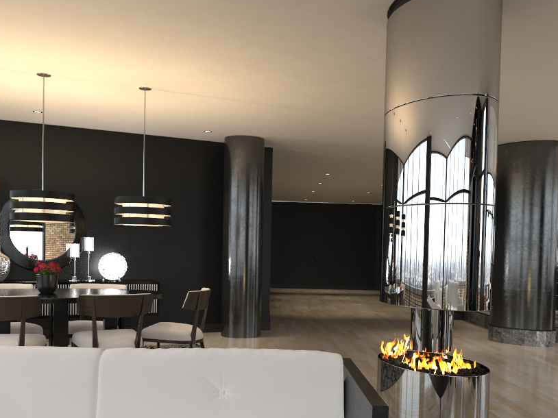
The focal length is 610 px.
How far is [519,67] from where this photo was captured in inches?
197

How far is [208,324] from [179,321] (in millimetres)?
407

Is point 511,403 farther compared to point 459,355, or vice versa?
point 511,403

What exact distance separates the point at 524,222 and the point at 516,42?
163 inches

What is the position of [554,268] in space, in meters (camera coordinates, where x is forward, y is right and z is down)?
(7.91, 3.68, 0.79)

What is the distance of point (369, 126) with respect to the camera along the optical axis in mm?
7463

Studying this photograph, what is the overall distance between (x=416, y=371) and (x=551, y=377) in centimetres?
312

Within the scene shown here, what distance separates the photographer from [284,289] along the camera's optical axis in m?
18.5

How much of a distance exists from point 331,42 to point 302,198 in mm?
13254

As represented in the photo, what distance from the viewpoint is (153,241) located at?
837 centimetres

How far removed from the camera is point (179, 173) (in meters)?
8.59

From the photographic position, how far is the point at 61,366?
2.32m

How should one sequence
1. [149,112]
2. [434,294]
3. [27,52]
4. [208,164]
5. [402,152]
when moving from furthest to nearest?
[208,164] > [149,112] > [27,52] > [402,152] > [434,294]

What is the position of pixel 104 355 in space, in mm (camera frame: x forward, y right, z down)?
(2359, -686, 575)

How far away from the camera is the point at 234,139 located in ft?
27.2

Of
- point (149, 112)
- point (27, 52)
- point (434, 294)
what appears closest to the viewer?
point (434, 294)

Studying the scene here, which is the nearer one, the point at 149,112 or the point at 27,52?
the point at 27,52

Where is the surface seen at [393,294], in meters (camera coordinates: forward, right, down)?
(3.58, 0.69, 0.51)

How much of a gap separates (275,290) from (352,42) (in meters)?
14.0

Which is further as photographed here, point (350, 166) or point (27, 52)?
point (350, 166)

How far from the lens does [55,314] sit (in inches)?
208

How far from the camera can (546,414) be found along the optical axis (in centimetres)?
442

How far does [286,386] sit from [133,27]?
3.05 meters
